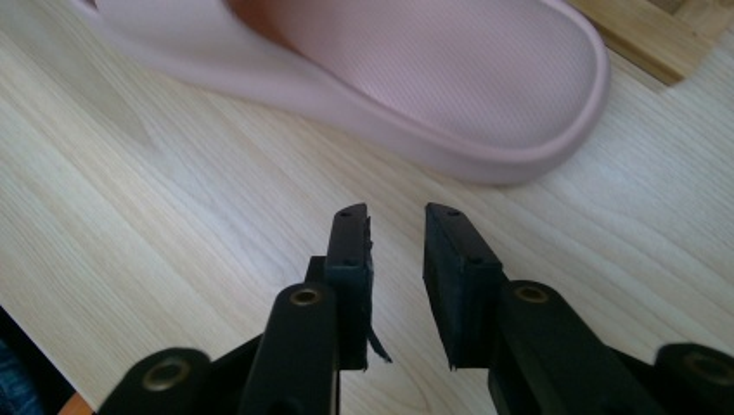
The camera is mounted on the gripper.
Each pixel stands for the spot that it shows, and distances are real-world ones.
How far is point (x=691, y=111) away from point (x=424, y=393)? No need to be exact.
About 18 cm apart.

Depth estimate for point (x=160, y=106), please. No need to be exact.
Close to 20 cm.

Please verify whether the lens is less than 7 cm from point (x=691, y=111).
nope

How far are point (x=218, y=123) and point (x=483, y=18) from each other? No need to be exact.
Around 14 cm.

